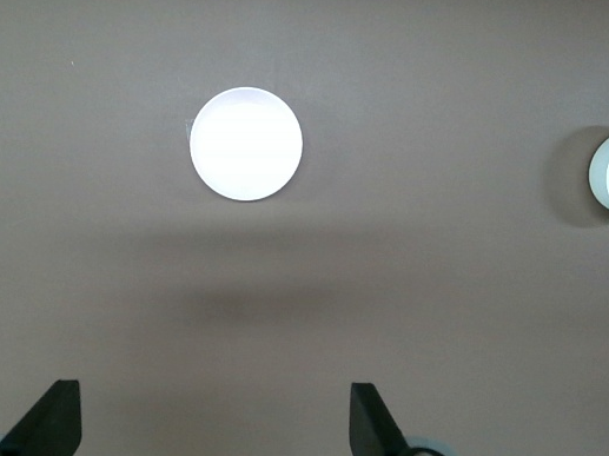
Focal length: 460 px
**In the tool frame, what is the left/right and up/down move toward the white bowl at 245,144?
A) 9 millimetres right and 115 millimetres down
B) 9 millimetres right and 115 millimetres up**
B) 9 millimetres right and 115 millimetres up

